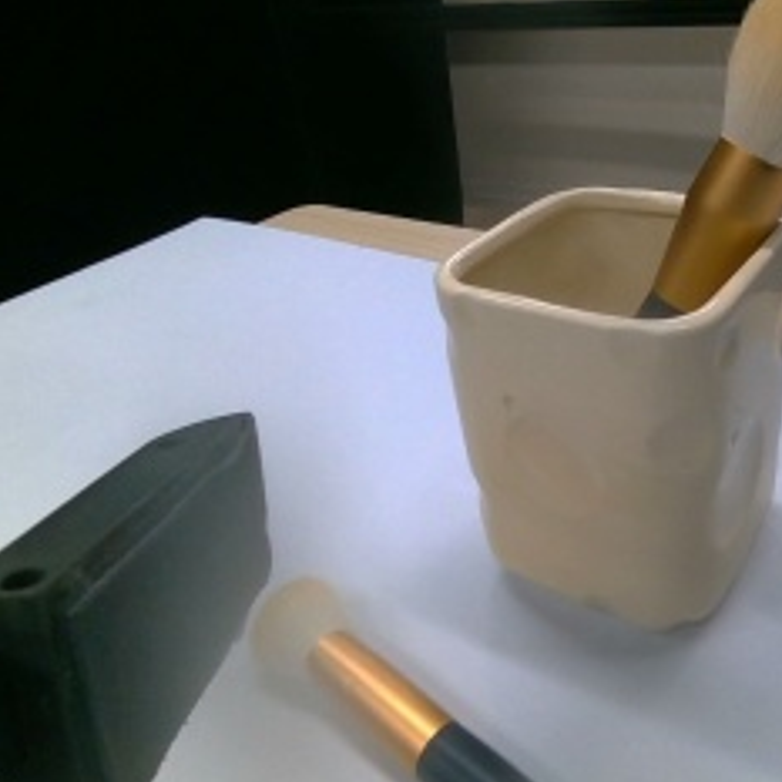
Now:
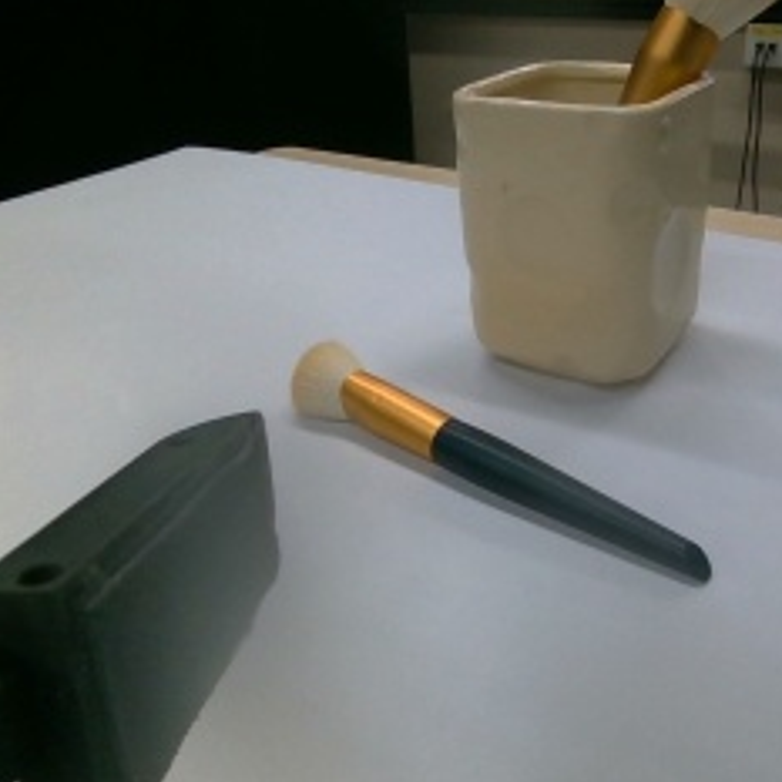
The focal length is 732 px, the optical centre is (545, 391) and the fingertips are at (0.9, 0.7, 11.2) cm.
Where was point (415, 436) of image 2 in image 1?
[399, 745]
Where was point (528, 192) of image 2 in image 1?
[540, 412]
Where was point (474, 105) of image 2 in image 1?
[460, 298]
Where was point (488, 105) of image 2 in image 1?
[477, 301]
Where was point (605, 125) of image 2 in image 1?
[640, 347]
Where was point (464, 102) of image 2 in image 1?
[448, 291]
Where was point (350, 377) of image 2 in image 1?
[322, 643]
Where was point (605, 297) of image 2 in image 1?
[650, 543]
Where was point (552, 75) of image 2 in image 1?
[577, 206]
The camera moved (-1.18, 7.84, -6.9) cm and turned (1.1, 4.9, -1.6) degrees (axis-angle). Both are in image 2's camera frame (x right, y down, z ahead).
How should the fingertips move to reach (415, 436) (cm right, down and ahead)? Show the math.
In image 1: (399, 745)
Lens distortion: small
Without the rotation = (399, 745) rotated by (-1.1, -4.9, 1.6) degrees = (320, 765)
Disparity in y = 765 − 436 = 329 px
Pixels from centre = 765 − 391 = 374 px
Depth = (focal length × move down − pixels from centre × move ahead) / disparity = (732 × 7.84 − 374 × (-6.9)) / 329 = (5738.88 − (-2580.6)) / 329 = 8319.48 / 329 = 25.3 cm
Right of the camera = (x − centre x) × depth / focal length = (415 − 545) × 25.3 / 732 = -4.5 cm
Down from the camera = (y − centre y) × depth / focal length = (436 − 391) × 25.3 / 732 = 1.6 cm
Offset = (right, down, depth) − fingertips = (-4.5, 1.6, 25.3) − (0.9, 0.7, 11.2) = (-5.4, 0.9, 14.1) cm
Between the fingers? no
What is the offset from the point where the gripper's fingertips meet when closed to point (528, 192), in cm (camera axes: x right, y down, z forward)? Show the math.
In image 1: (540, 412)
Lens distortion: small
Without the rotation = (540, 412) rotated by (-1.1, -4.9, 1.6) degrees = (476, 425)
Disparity in y = 425 − 192 = 233 px
Pixels from centre = 425 − 391 = 34 px
Depth = (focal length × move down − pixels from centre × move ahead) / disparity = (732 × 7.84 − 34 × (-6.9)) / 233 = (5738.88 − (-234.6)) / 233 = 5973.48 / 233 = 25.6 cm
Right of the camera = (x − centre x) × depth / focal length = (528 − 545) × 25.6 / 732 = -0.6 cm
Down from the camera = (y − centre y) × depth / focal length = (192 − 391) × 25.6 / 732 = -7.0 cm
Offset = (right, down, depth) − fingertips = (-0.6, -7.0, 25.6) − (0.9, 0.7, 11.2) = (-1.5, -7.7, 14.4) cm
Between the fingers? no
